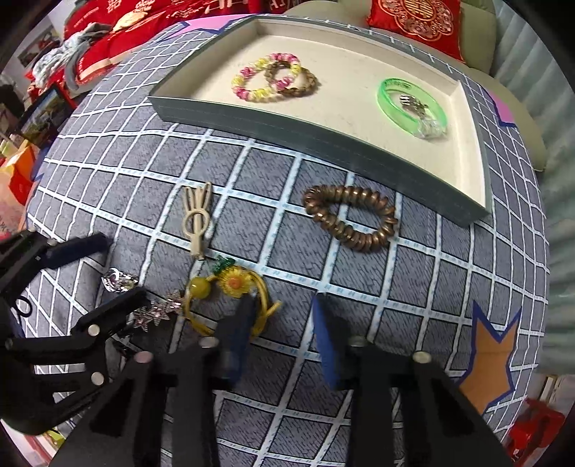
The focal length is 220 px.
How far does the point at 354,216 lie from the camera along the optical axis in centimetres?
14.0

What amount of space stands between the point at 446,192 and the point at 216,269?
0.158 m

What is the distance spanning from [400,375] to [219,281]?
0.110 metres

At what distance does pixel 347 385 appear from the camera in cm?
6.5

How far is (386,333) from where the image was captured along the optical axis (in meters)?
0.122

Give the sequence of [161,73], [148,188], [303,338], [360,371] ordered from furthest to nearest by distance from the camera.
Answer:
[161,73] > [148,188] > [303,338] > [360,371]

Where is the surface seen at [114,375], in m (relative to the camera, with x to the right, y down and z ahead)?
(-0.132, 0.103, 0.114)

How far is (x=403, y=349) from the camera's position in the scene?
0.389ft

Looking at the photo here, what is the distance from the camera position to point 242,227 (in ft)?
0.455

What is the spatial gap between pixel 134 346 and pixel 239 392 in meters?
0.082

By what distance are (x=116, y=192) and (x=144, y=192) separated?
35 millimetres

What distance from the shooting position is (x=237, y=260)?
5.28 inches

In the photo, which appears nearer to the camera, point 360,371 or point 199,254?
point 360,371

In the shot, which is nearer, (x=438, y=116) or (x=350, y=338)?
(x=350, y=338)

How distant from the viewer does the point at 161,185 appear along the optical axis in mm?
148

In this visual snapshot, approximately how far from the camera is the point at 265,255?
0.134m

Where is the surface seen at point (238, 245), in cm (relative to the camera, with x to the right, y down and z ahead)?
(-2.7, 0.0, 13.6)

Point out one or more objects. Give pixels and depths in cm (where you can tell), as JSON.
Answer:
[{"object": "brown coil hair tie", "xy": [352, 216]}, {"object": "pink crystal clip", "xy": [158, 311], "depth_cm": 12.1}, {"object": "brown braided bracelet", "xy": [300, 84]}, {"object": "pink-yellow bead bracelet", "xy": [264, 77]}, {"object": "grey tray", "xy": [323, 138], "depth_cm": 12.6}, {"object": "green bangle", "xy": [413, 102]}]
